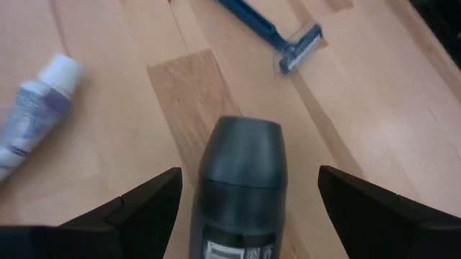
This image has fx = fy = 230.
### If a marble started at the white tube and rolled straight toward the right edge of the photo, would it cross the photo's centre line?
Yes

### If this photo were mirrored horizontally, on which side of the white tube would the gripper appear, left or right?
Left

